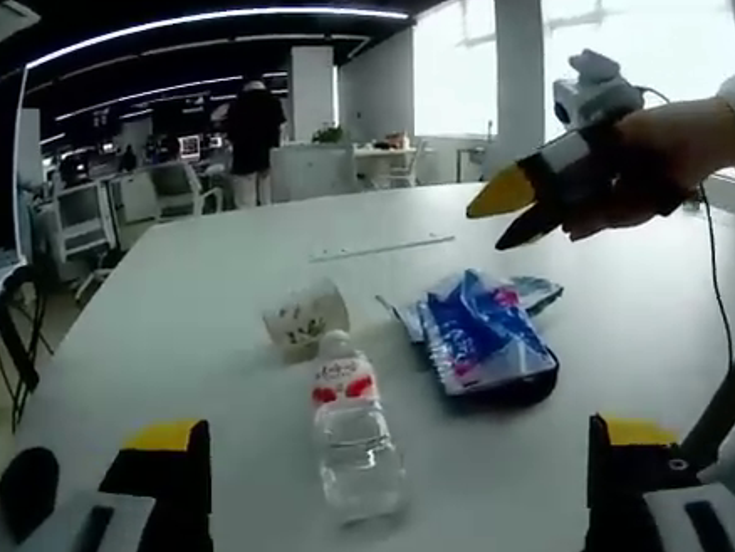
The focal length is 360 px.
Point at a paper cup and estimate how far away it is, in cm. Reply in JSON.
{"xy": [301, 321], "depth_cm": 34.9}
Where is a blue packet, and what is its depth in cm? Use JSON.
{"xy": [475, 341], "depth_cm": 30.6}
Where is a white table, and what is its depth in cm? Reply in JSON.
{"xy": [187, 304], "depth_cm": 46.8}
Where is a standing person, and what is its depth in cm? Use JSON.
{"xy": [250, 145], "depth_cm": 250.9}
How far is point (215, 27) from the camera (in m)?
3.677
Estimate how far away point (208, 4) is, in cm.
286.5
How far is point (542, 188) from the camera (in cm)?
23.0
